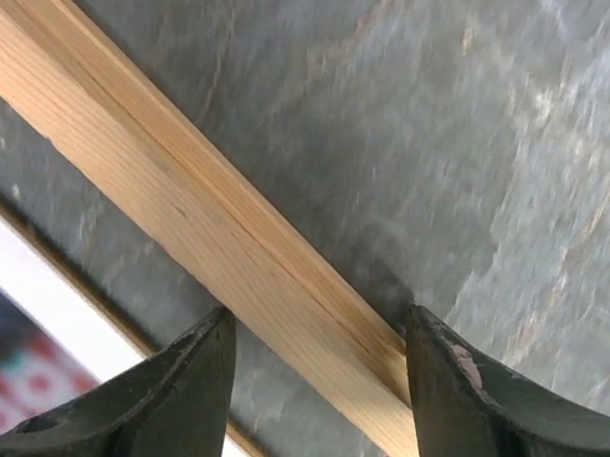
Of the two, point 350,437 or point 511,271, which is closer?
point 511,271

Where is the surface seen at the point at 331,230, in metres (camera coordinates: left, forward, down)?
(-0.007, 0.142, 0.001)

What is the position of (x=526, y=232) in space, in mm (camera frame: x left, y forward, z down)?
(-58, 139, 1)

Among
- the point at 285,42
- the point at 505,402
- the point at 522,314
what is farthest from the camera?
the point at 522,314

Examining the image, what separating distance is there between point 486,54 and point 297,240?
2.53 inches

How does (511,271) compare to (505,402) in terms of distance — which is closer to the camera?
(505,402)

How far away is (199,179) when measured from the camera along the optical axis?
131 mm

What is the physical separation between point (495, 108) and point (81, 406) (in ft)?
0.36

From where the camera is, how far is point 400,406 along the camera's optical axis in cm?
14.9

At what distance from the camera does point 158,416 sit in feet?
0.27

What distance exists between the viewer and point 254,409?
162 mm

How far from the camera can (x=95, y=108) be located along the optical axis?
0.12 metres

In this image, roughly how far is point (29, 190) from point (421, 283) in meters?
0.11

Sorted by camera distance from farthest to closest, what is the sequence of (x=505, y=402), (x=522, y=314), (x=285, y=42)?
1. (x=522, y=314)
2. (x=285, y=42)
3. (x=505, y=402)

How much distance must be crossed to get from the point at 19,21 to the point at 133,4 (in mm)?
24

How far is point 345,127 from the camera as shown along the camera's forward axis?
0.13 metres

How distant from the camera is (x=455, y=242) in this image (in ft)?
0.46

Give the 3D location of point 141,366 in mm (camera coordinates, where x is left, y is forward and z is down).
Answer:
(31, 101, 26)

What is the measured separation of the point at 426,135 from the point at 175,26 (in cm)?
6.5

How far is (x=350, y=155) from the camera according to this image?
0.442 feet

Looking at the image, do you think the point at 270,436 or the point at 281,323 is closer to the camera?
the point at 281,323

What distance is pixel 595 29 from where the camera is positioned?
0.12 metres

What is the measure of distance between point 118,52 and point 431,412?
108mm
